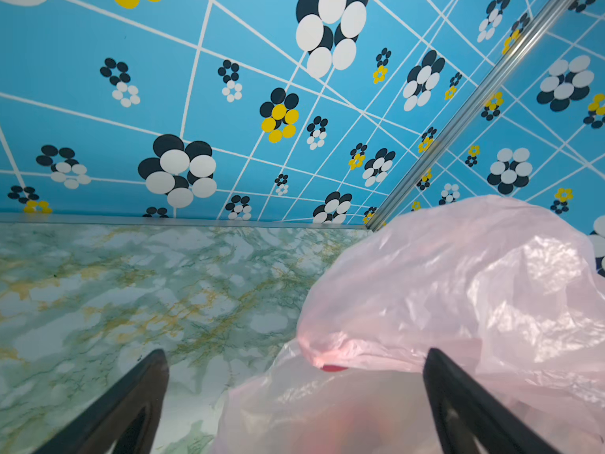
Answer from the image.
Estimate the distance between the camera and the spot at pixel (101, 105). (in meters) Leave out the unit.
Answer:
0.401
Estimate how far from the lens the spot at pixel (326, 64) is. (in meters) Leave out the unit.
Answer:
0.523
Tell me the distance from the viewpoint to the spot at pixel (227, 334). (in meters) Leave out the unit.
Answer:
0.486
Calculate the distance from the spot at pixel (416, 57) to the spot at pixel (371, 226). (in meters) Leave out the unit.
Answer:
0.577
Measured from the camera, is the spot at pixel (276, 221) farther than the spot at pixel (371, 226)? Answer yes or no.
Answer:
no
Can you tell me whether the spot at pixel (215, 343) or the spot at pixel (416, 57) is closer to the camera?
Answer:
spot at pixel (215, 343)
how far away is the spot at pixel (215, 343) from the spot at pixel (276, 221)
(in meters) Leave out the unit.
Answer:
0.401
